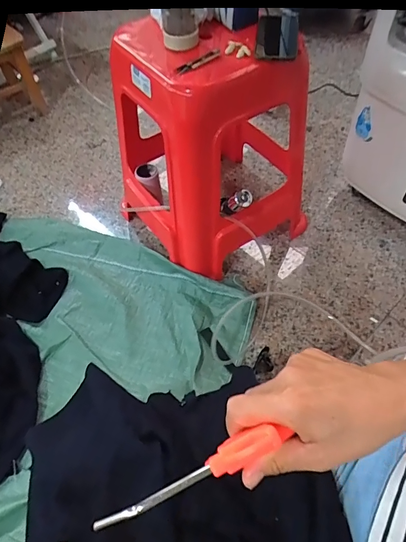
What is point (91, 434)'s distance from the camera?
376 millimetres

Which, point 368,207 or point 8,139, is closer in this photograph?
point 368,207

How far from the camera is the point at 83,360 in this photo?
2.919 ft

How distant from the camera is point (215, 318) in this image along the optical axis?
0.947 m

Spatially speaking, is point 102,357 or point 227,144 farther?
point 227,144

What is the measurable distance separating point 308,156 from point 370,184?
26.4cm

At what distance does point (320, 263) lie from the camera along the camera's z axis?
102.4cm

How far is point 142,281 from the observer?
1013 mm

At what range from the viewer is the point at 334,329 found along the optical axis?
35.65 inches

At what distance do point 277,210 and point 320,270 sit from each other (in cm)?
20.2

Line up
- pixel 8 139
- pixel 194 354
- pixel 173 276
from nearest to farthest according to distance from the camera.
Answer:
pixel 194 354
pixel 173 276
pixel 8 139

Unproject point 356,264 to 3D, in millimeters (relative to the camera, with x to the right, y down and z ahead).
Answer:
(404, -16, 1009)

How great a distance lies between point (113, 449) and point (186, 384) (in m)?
0.480

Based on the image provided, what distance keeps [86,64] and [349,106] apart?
3.448 feet

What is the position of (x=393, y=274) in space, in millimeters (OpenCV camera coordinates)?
(493, 8, 990)

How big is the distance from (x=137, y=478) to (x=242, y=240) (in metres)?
0.611

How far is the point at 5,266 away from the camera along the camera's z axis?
101.6cm

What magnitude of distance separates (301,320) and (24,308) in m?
0.685

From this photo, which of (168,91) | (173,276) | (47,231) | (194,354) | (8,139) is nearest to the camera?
(168,91)

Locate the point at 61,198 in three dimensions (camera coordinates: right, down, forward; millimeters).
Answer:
(-436, -223, 1186)

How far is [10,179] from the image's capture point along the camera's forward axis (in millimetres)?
1234

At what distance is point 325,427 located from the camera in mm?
266

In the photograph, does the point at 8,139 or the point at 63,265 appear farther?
the point at 8,139
